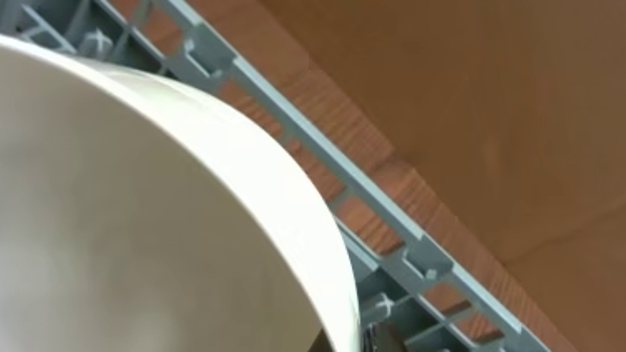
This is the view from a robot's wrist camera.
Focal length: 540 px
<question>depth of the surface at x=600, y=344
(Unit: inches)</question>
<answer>21.7</answer>
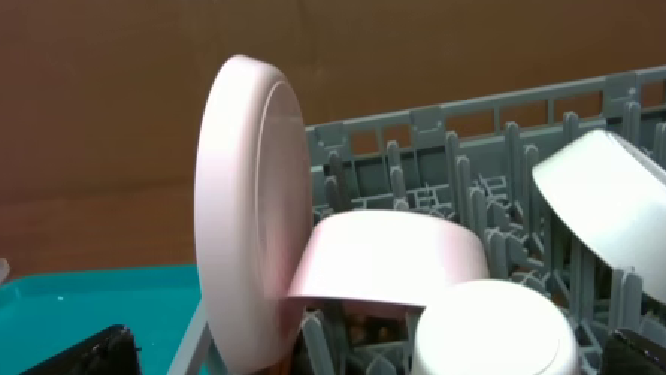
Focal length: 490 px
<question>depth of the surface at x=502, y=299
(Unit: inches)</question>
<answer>7.1</answer>
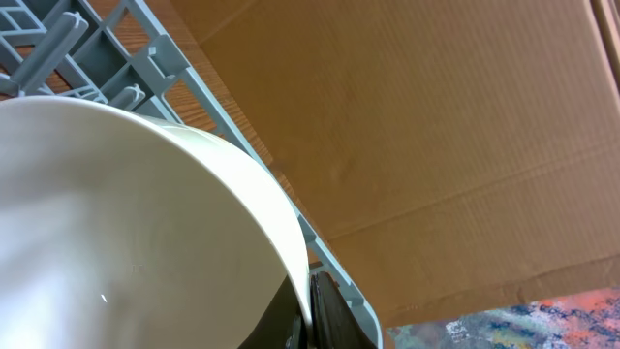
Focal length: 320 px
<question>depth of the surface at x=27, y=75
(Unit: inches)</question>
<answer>8.3</answer>
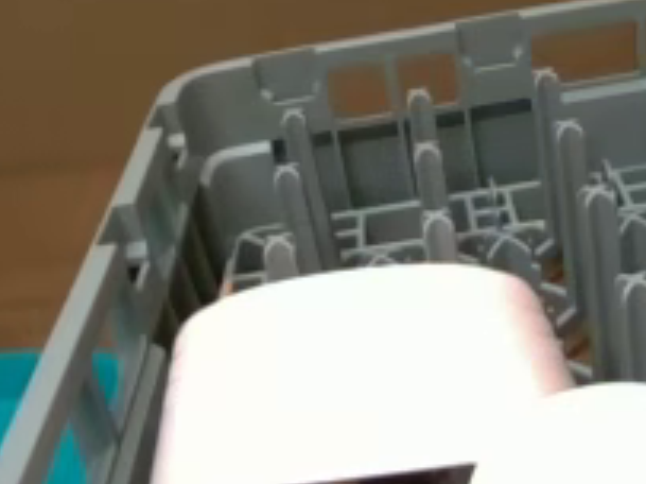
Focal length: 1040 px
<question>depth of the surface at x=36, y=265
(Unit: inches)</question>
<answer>22.0</answer>
